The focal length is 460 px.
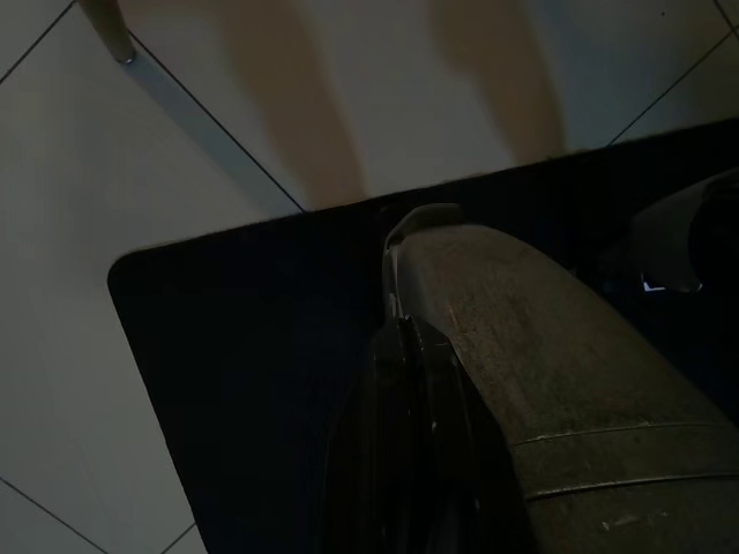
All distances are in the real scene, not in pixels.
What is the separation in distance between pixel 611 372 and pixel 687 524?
0.132 feet

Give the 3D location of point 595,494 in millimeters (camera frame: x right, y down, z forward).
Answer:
(41, 39, 86)

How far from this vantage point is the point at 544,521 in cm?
8.2

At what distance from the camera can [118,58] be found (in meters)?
0.553

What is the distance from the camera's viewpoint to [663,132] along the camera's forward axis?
25.57 inches

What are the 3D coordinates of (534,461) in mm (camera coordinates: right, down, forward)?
(32, 35, 92)

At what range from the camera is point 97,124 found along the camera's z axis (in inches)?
22.72

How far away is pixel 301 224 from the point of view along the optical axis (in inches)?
25.13

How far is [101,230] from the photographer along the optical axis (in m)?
0.607

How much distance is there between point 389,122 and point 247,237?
242 mm

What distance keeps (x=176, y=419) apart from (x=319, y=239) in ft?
1.089

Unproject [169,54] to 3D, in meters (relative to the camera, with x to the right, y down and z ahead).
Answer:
(-0.250, -0.279, 0.566)

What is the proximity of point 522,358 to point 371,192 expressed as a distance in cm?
53.5

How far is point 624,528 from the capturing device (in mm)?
81

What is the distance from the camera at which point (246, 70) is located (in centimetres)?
58.2

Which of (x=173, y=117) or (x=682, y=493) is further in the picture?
(x=173, y=117)

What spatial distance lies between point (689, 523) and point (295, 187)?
1.909ft

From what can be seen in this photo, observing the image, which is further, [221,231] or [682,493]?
[221,231]

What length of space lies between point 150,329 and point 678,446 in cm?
66.1

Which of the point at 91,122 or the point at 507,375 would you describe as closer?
the point at 507,375

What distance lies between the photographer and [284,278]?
25.39 inches
